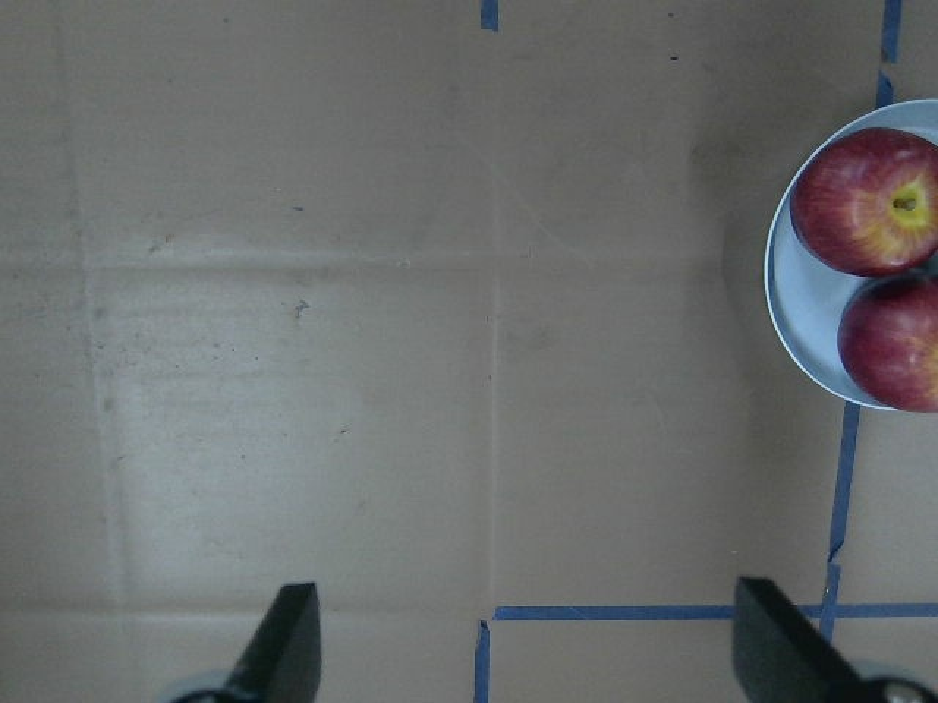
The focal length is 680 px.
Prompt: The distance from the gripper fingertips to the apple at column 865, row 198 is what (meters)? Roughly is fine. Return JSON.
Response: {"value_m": 0.30}

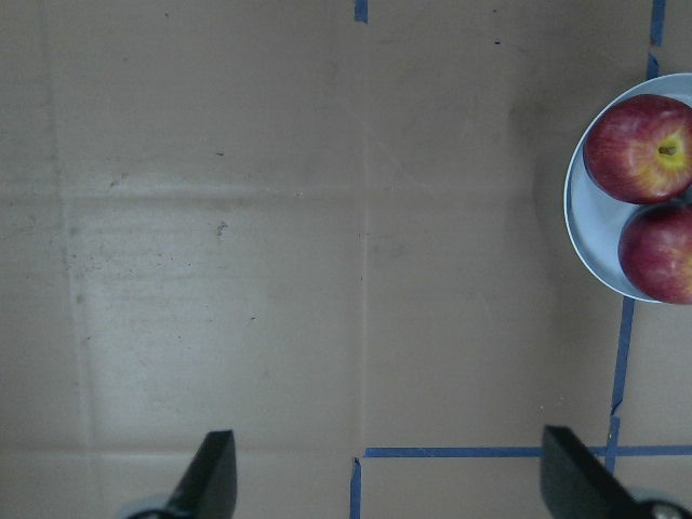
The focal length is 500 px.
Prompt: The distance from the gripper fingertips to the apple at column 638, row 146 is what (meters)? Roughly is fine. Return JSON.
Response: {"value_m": 0.30}

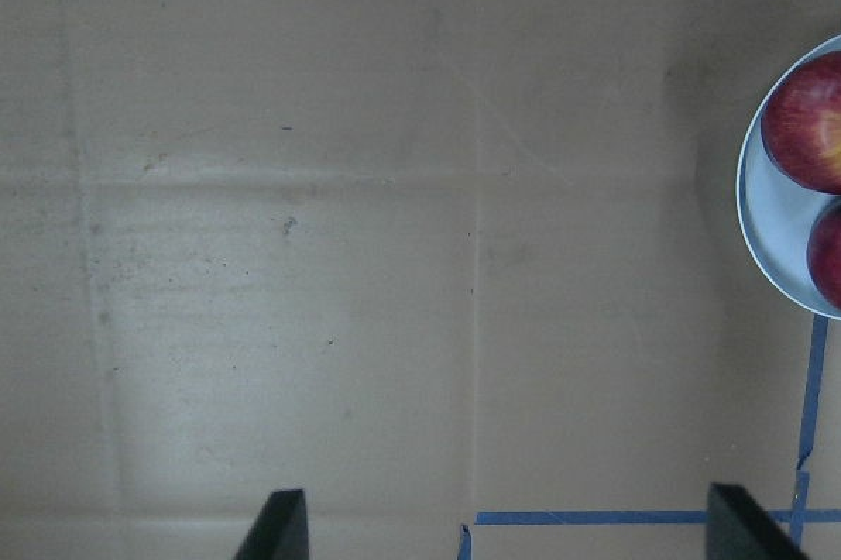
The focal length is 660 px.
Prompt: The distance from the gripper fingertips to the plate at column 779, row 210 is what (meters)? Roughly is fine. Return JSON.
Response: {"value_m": 0.33}

